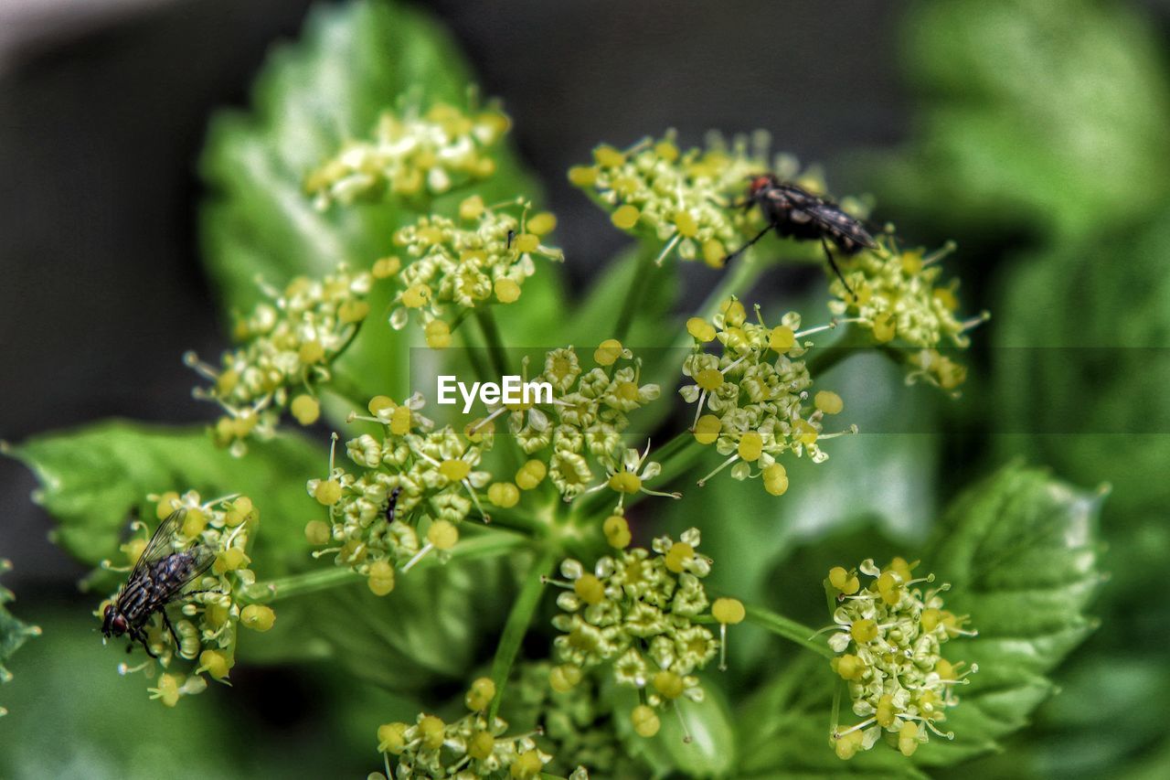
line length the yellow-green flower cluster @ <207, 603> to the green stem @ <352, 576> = 0.8 cm
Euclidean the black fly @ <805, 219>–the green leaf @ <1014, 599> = 2.7 cm
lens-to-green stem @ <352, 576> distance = 9.1 cm
